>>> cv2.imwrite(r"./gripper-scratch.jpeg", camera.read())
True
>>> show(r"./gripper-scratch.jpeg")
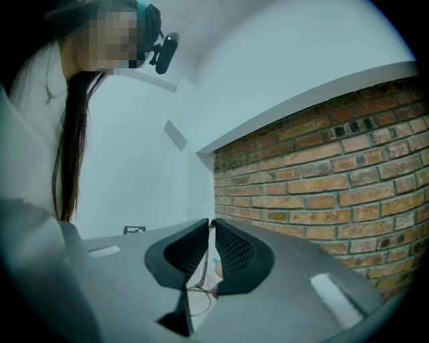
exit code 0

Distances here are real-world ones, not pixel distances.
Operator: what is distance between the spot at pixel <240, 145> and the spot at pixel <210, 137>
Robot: approx. 193 millimetres
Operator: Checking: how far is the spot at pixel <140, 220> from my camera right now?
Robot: approx. 501 millimetres
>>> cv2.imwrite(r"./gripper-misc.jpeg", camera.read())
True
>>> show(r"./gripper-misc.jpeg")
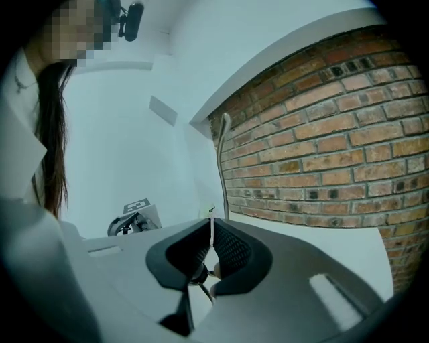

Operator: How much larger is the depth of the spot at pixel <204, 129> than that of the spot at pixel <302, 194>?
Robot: approx. 362 millimetres
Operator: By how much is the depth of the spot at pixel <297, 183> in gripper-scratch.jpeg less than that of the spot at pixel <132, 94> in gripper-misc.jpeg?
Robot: 179 millimetres
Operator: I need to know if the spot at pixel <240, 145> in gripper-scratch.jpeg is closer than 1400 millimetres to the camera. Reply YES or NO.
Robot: YES
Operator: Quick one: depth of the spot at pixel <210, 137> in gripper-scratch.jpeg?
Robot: approx. 577 millimetres
